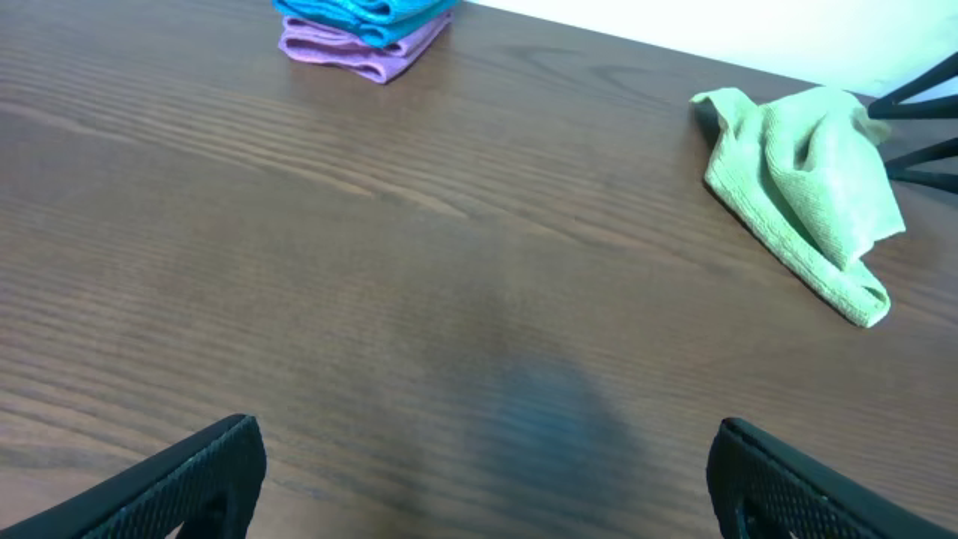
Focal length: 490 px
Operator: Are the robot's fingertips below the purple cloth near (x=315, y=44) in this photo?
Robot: Yes.
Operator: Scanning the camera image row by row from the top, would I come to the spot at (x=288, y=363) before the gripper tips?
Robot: Yes.
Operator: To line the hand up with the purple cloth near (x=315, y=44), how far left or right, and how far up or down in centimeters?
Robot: Left 14.2 centimetres and up 6.4 centimetres.
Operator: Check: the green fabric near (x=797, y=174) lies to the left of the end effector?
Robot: No.
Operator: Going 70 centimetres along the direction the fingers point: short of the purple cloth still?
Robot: No.
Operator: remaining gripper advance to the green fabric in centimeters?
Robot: Approximately 26.2 centimetres.
